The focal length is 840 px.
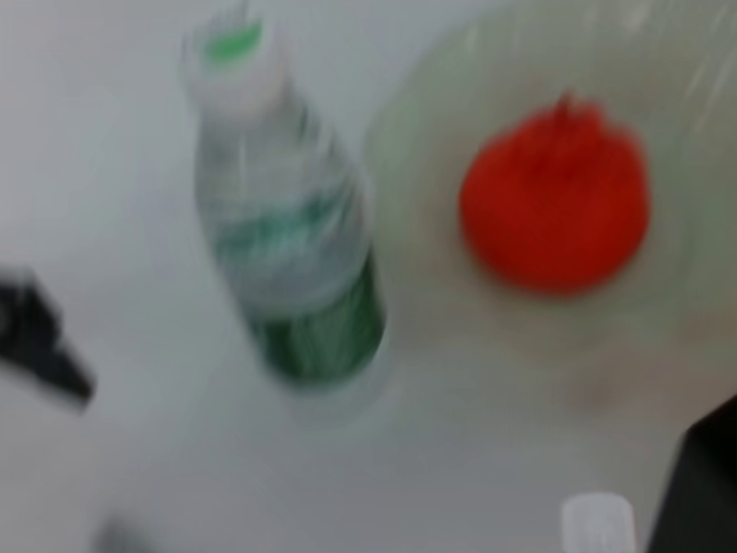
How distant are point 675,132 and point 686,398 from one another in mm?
145

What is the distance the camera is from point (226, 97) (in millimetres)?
240

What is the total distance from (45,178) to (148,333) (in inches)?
5.34

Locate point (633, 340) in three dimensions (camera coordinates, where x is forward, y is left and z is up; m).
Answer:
(0.374, -0.119, -0.029)

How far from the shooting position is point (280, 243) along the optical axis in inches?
11.24

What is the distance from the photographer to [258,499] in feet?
1.181

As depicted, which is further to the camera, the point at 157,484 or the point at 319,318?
the point at 157,484

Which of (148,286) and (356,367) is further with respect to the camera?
(148,286)

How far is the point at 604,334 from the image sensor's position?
37.8 centimetres

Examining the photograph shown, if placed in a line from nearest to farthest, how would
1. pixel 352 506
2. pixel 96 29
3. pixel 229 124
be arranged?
pixel 229 124 → pixel 352 506 → pixel 96 29

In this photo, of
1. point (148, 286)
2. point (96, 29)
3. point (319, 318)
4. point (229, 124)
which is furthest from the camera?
point (96, 29)

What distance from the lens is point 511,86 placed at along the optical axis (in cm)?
42.9

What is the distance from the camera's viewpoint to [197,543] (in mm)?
353

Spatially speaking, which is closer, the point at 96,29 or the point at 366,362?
the point at 366,362

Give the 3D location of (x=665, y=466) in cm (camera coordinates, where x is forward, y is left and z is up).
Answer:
(34.1, -12.1, -7.7)

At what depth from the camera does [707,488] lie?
0.766 feet

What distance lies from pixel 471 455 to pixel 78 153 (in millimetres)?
295

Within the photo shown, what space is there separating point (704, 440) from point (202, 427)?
226 mm

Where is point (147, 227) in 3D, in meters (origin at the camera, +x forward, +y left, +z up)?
(0.457, 0.119, 0.026)

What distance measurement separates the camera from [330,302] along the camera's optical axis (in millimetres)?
309

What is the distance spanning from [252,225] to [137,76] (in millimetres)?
290

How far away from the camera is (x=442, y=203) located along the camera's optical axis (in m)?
0.416

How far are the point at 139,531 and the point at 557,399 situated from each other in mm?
186
